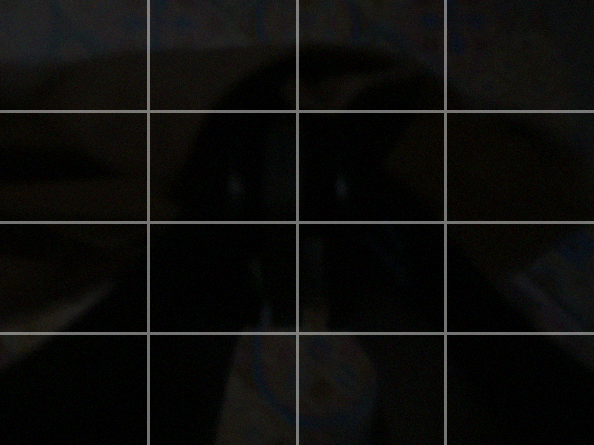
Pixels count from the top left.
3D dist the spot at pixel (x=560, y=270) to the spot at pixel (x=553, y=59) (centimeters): 18.2
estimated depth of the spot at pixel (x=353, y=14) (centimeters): 40.4
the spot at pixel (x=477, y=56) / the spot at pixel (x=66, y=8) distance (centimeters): 34.1
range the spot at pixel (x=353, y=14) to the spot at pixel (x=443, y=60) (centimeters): 8.5
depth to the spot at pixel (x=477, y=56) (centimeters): 40.0
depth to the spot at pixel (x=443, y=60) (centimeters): 39.6
